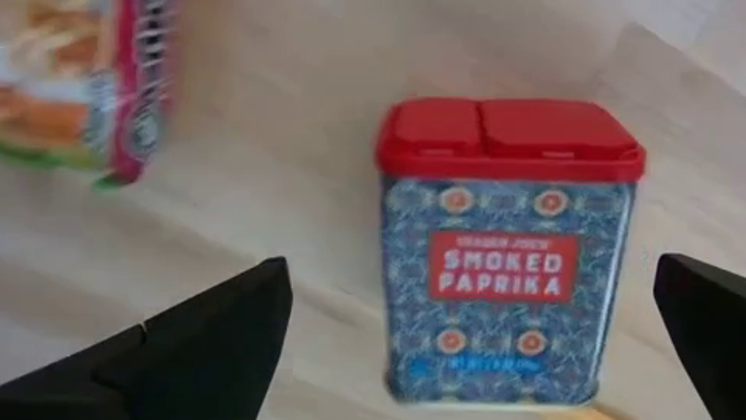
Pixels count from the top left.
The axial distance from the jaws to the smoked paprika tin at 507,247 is 2 cm.
